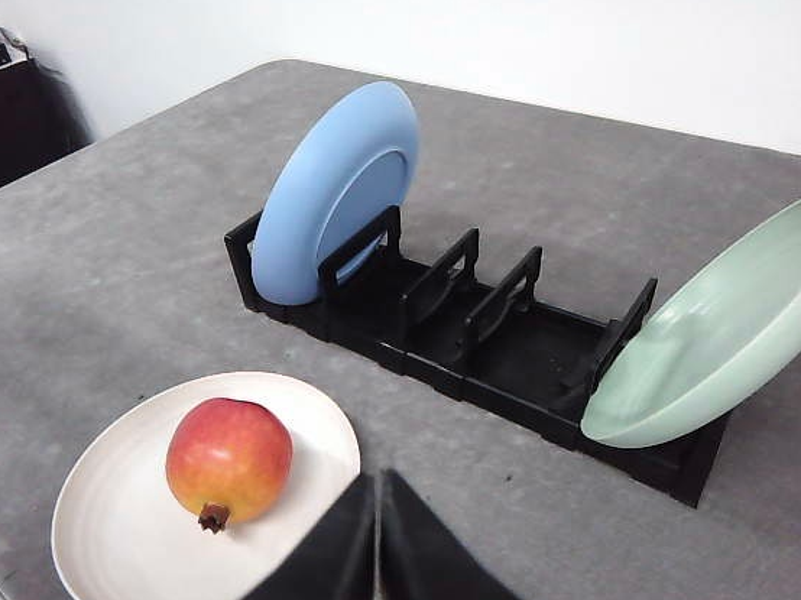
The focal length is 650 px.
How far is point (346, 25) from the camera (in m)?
0.983
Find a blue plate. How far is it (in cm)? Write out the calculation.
Position in the image: (349, 171)
Edge pixels: (255, 279), (410, 104)
Size in the image = sqrt((410 - 255)**2 + (279 - 104)**2) = 234 px
Actual size ~ 18.0 cm
Distance from the camera = focal length * actual size / size in the image = 650 * 18.0 / 234 = 50.0 cm
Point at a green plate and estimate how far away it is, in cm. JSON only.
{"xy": [727, 331], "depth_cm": 42.8}
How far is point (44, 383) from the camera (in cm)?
55.7
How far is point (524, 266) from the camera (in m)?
0.490
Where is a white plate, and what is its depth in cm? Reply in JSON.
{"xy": [136, 561], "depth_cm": 41.1}
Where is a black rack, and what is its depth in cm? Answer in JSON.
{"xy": [496, 349], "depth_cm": 51.6}
